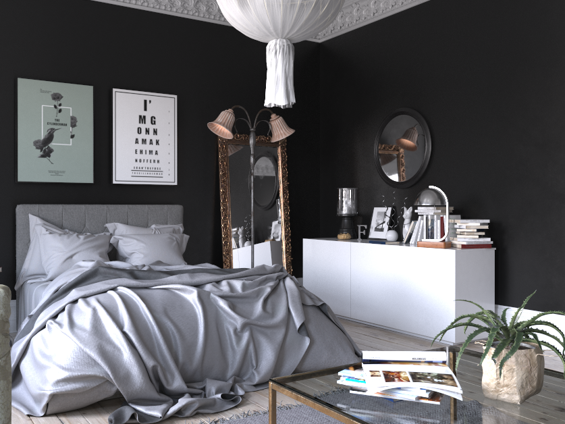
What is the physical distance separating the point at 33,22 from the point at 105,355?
4.05 meters

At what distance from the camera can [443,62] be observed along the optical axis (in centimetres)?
634

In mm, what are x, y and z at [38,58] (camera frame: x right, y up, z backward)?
(-2539, 1596, -6217)

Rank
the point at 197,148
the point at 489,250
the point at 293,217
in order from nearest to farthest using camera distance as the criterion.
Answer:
1. the point at 489,250
2. the point at 197,148
3. the point at 293,217

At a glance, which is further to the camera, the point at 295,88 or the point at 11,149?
the point at 295,88

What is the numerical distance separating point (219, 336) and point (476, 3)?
4.19 metres

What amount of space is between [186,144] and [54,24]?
6.25 feet

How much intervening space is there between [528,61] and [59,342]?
461 cm

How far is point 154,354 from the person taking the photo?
3881 mm

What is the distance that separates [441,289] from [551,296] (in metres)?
0.94

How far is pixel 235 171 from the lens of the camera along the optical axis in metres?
7.41

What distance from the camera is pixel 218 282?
15.5 ft

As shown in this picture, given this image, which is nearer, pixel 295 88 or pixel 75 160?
pixel 75 160

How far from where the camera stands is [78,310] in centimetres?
400

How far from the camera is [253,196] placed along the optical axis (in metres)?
6.84

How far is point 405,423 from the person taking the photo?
1927mm

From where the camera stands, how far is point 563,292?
5216 mm

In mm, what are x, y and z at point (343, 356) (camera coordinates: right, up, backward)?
(473, -1109, -4611)

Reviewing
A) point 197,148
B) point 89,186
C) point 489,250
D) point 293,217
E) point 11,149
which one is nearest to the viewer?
point 489,250

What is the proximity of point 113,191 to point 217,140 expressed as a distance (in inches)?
56.6

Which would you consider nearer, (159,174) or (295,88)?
(159,174)

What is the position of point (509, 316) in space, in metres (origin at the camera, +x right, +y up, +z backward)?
(2.15, -0.99, -5.65)

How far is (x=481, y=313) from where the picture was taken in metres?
2.40
